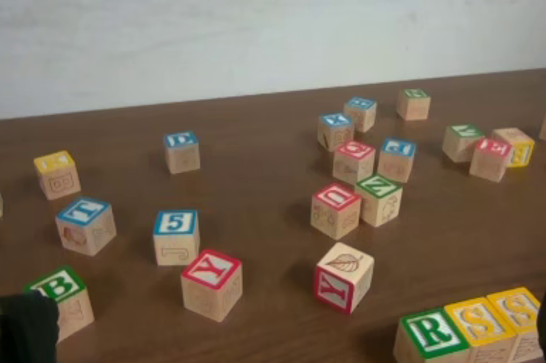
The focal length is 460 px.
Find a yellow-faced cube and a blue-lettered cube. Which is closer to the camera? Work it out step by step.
Yellow-faced cube: pixel (54, 165), depth ≈ 41.9 cm
Blue-lettered cube: pixel (175, 234), depth ≈ 33.9 cm
Comparison: 33.9 < 41.9
Closer to the camera: blue-lettered cube
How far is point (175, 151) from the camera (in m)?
0.454
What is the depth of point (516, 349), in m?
0.274
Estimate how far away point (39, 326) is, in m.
0.086
